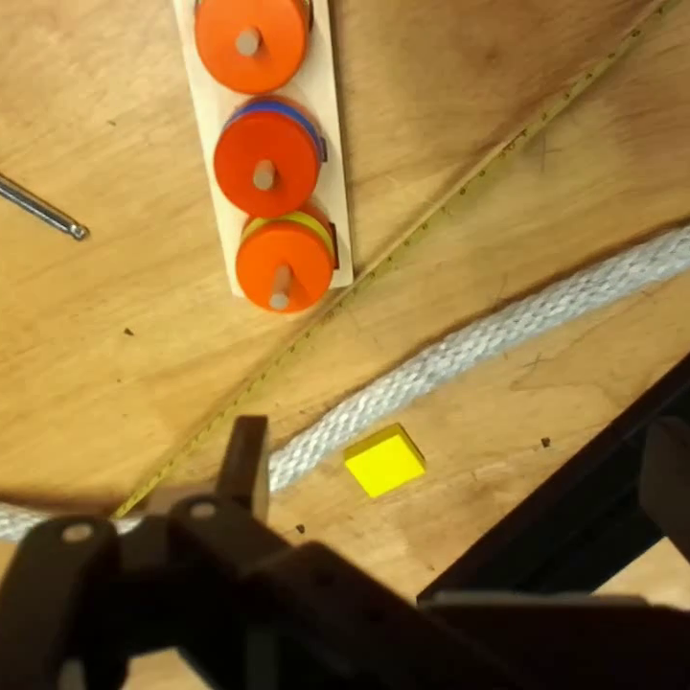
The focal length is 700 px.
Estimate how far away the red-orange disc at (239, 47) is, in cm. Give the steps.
Actual span ≈ 3.6 cm
Opposite edges: (196, 47), (307, 47)
Span in the image = 307 - 196 = 111 px
Distance from the camera = focal length · actual span / span in the image = 700 · 3.6 / 111 = 22.7 cm
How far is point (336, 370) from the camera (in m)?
0.339
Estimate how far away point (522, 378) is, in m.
0.339
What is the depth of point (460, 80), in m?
0.275
